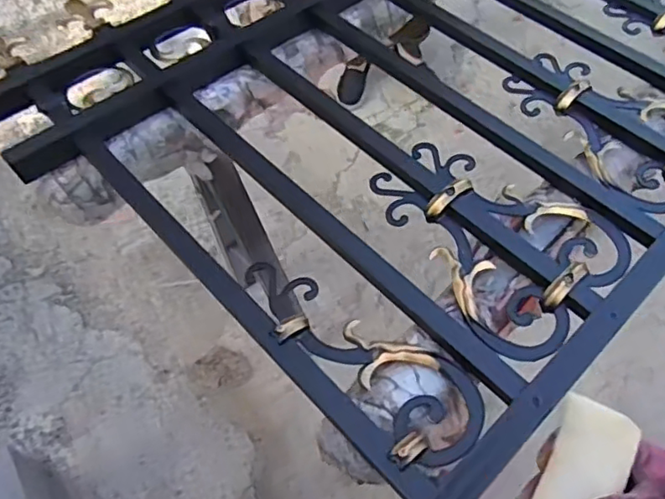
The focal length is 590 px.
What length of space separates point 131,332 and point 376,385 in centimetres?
101.4

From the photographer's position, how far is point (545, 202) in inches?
28.21

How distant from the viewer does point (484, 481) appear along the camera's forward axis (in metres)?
0.537

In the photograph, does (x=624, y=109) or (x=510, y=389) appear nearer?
(x=510, y=389)

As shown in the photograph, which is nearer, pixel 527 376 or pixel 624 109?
pixel 527 376

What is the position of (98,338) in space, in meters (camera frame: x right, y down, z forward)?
(-0.511, 0.197, 1.498)

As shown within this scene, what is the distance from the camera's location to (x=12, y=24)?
2211mm

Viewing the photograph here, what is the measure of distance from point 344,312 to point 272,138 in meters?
0.599

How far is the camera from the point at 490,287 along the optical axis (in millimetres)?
666

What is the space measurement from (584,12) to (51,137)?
83.9cm

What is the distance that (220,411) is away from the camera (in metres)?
1.386

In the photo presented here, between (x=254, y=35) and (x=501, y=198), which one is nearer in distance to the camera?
(x=501, y=198)

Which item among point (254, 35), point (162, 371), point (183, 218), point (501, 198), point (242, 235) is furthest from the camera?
point (183, 218)

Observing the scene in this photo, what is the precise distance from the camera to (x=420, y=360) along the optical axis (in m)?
0.619

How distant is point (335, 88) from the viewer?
6.008ft

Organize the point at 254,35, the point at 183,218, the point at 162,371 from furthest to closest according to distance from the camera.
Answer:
the point at 183,218
the point at 162,371
the point at 254,35

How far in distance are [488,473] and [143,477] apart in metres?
0.978

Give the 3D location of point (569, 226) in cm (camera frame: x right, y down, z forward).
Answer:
(29.9, -2.8, 70.2)

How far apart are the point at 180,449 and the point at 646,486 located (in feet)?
3.870

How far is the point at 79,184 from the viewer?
0.856m

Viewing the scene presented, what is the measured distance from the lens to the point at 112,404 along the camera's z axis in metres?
1.414

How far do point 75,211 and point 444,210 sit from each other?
496 millimetres

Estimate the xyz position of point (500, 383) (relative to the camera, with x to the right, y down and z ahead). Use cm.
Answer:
(17.0, 13.4, 58.1)
